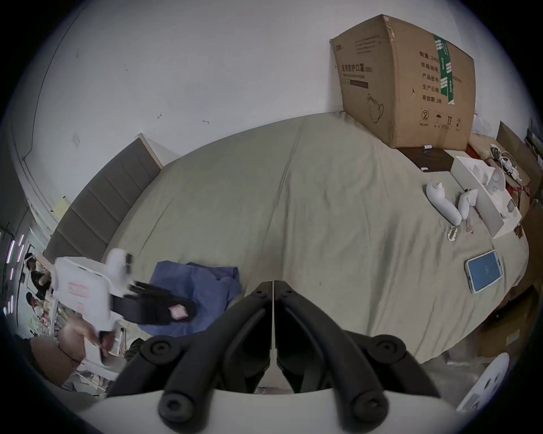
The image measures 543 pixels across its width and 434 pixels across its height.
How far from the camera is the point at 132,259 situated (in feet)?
1.444

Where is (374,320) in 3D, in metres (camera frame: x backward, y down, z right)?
(-0.177, 0.157, 0.157)

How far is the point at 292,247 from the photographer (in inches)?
12.08

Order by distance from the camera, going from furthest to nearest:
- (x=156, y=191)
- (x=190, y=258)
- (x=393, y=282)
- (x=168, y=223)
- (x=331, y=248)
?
(x=156, y=191), (x=168, y=223), (x=190, y=258), (x=331, y=248), (x=393, y=282)

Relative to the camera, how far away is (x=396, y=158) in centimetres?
39.5

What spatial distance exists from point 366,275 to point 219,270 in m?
0.274

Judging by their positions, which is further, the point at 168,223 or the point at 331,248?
the point at 168,223

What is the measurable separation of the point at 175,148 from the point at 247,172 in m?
0.941

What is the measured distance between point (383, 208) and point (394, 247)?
100mm

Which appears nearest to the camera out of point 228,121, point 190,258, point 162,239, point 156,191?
point 190,258

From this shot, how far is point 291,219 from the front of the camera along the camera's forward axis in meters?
0.352

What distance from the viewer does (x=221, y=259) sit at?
0.334 metres

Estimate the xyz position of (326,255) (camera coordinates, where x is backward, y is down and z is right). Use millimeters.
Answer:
(-275, 69, 100)

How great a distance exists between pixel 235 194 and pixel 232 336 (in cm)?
45.5

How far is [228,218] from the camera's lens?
1.359ft

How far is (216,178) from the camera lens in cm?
59.5

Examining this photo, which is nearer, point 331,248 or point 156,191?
point 331,248

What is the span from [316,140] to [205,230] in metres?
0.534

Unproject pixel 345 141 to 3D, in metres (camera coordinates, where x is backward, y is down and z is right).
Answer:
(-0.527, -0.288, 0.283)

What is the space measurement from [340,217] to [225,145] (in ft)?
2.662

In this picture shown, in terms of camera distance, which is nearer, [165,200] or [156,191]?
[165,200]

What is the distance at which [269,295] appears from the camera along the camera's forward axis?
0.273 ft

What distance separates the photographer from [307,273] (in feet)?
0.867
